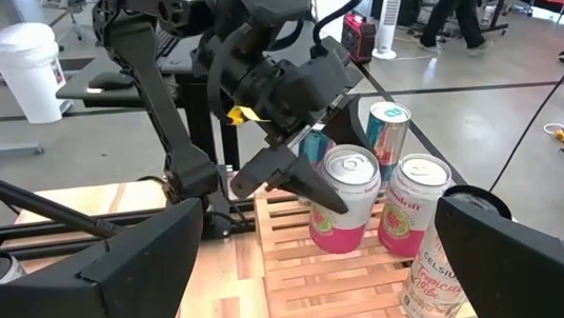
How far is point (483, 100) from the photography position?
2.84 metres

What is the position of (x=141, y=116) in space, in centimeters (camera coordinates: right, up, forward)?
(-104.9, 32.0, 256.2)

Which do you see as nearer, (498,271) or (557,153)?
(498,271)

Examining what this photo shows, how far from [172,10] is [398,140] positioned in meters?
0.31

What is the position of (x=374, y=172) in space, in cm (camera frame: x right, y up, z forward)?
(9.0, -1.3, 33.2)

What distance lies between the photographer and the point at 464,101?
2.82 metres

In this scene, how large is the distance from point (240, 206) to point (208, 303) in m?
0.20

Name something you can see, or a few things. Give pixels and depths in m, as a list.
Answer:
- pink-and-white beverage can [344, 236]: 0.368 m

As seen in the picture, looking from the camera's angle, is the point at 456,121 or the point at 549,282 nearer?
the point at 549,282

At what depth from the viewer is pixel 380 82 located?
310.4 centimetres

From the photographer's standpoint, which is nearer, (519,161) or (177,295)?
(177,295)

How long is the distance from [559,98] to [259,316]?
3.50 meters

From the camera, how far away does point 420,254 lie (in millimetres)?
323

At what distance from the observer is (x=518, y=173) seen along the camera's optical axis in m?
2.11

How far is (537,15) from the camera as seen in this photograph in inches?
192.58

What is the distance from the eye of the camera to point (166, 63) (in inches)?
37.75

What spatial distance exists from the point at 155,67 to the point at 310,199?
0.35 metres

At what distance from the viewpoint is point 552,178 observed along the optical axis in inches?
81.69
